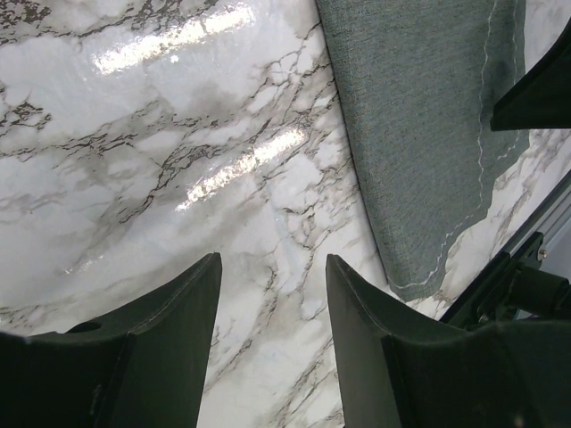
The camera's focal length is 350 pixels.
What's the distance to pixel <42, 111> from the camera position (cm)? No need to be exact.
about 15 cm

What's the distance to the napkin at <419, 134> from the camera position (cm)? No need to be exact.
about 30 cm

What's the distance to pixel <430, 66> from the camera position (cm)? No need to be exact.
about 29 cm

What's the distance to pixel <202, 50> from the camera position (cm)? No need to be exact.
about 18 cm

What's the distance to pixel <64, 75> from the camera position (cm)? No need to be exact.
about 15 cm

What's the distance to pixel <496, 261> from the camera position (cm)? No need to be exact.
about 48 cm

